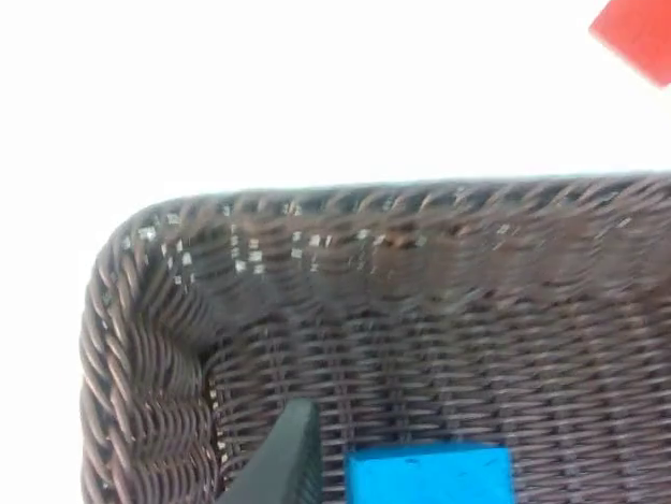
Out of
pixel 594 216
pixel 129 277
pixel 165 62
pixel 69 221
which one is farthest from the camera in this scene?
pixel 165 62

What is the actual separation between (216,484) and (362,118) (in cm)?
17.1

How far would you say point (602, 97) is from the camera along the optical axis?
1.066 feet

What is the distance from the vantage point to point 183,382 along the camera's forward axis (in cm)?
24.2

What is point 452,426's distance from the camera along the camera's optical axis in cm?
26.5

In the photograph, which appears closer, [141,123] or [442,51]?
[141,123]

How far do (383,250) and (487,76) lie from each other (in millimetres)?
128

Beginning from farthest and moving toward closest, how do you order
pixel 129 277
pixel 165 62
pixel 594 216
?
pixel 165 62, pixel 594 216, pixel 129 277

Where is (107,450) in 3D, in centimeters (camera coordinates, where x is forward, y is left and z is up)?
(19.9, 6.8, -6.0)

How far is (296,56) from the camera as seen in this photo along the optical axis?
0.312 meters

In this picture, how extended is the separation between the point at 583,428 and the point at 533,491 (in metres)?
0.034

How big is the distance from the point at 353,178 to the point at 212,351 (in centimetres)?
10.0

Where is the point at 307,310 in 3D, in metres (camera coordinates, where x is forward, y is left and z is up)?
(0.268, 0.011, -0.024)

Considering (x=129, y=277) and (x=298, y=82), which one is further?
(x=298, y=82)

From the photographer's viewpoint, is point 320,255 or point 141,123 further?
point 141,123

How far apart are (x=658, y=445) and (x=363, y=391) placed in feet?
0.409

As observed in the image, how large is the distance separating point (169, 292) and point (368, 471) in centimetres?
8.9

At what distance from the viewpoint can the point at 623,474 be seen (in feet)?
0.878

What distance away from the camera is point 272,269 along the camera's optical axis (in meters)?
0.244

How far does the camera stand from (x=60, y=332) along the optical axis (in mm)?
270

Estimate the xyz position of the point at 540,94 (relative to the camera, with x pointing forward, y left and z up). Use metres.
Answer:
(0.322, -0.099, 0.076)

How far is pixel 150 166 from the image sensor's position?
11.48 inches

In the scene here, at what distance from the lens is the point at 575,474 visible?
265 millimetres
